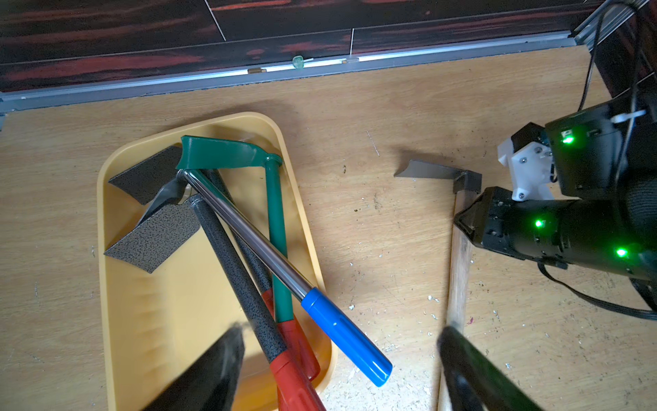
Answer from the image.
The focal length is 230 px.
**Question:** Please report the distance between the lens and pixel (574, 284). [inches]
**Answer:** about 13.9 inches

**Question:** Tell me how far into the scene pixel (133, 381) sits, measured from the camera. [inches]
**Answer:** about 10.4 inches

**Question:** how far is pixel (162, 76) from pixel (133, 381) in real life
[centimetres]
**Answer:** about 45.0 centimetres

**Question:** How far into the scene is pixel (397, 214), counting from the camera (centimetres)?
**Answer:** about 36.9 centimetres

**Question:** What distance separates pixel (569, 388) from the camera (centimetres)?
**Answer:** about 32.1 centimetres

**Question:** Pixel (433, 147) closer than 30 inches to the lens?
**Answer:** yes

